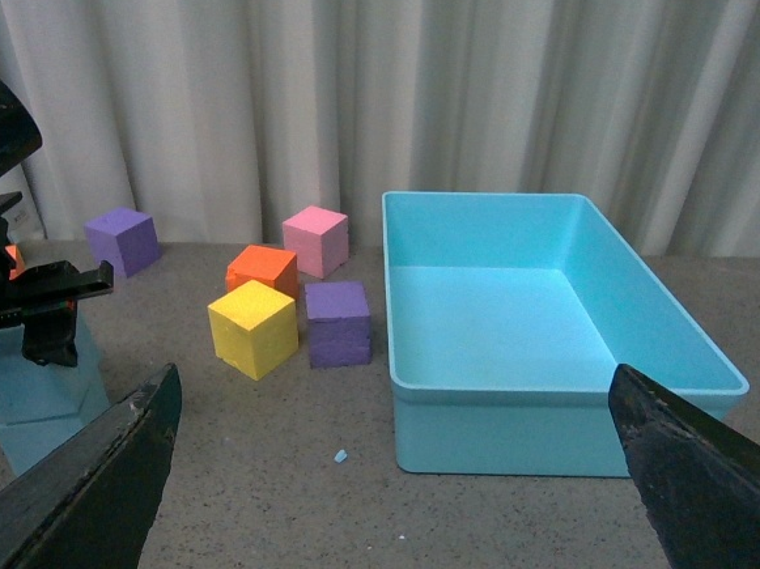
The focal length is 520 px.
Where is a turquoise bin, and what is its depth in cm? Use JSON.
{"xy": [519, 297], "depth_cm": 60.5}
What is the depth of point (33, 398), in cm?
34.7
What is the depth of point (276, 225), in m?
0.745
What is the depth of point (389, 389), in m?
0.479
